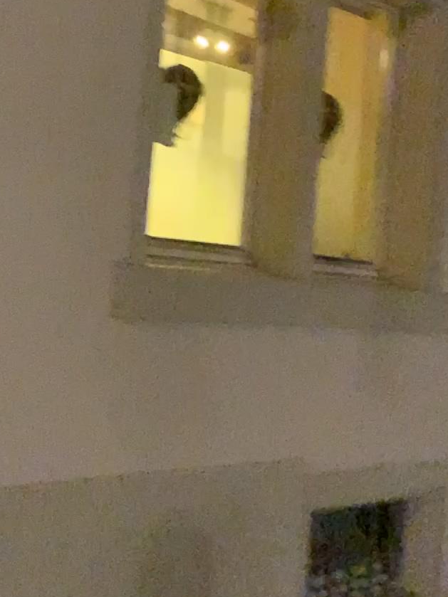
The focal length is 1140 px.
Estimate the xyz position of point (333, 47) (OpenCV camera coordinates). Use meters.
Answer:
(0.47, -1.06, 4.80)

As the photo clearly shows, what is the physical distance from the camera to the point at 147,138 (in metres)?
3.58

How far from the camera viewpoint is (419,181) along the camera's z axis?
4898 millimetres

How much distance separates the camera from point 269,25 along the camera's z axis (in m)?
4.23

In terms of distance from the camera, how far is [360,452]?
15.3 feet

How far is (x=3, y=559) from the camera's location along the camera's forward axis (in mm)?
3211

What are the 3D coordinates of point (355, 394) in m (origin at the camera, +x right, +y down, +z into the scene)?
(0.51, 0.37, 4.60)

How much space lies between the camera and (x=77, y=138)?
3301mm

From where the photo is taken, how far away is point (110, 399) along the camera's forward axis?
3499 millimetres

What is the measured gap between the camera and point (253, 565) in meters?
4.15

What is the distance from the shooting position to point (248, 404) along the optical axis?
13.3ft

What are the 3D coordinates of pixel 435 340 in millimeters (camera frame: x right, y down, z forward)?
(906, 176, 5045)
